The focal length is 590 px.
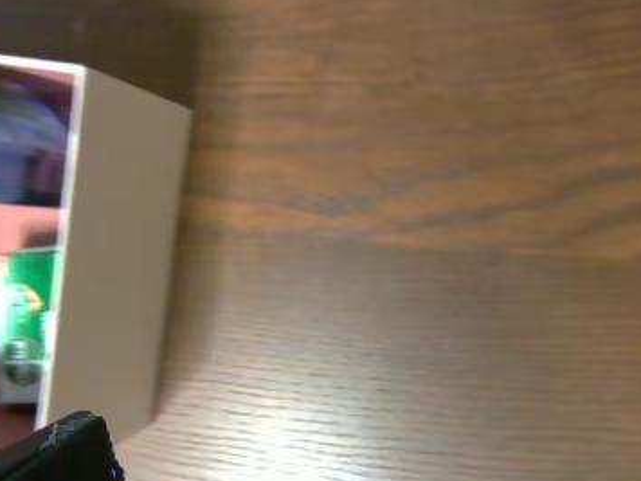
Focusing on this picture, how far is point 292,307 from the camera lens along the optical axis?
1.084 feet

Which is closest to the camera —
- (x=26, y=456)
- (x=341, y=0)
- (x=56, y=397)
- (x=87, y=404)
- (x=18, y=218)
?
(x=26, y=456)

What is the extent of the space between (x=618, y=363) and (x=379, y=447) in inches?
5.31

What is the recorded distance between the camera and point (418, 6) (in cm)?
30.8

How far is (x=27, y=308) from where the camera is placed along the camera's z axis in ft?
1.124

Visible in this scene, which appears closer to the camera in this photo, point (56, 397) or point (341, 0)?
point (56, 397)

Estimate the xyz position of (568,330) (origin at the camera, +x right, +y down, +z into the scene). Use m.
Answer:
(0.128, 0.046, 0.288)

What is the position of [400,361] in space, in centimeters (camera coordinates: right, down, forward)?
(4.4, 6.5, 31.3)

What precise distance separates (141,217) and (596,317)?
24.0 cm

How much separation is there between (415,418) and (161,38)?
0.259 meters

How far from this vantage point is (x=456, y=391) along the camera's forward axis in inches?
12.00

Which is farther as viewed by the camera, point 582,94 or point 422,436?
point 422,436

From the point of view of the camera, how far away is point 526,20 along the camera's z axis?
292 mm

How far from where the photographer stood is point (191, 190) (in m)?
0.347

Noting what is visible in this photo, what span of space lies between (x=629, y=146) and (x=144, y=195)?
0.248 meters

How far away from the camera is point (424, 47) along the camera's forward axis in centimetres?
30.8

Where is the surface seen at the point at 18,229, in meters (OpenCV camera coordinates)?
(-0.183, -0.006, 0.378)

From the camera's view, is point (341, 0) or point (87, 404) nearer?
point (87, 404)

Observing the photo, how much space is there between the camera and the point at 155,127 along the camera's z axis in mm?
312

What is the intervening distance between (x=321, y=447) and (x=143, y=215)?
0.159m

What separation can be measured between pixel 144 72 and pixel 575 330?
28.1 centimetres

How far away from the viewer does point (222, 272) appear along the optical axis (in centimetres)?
34.2

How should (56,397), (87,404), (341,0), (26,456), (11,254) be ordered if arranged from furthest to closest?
1. (11,254)
2. (341,0)
3. (87,404)
4. (56,397)
5. (26,456)
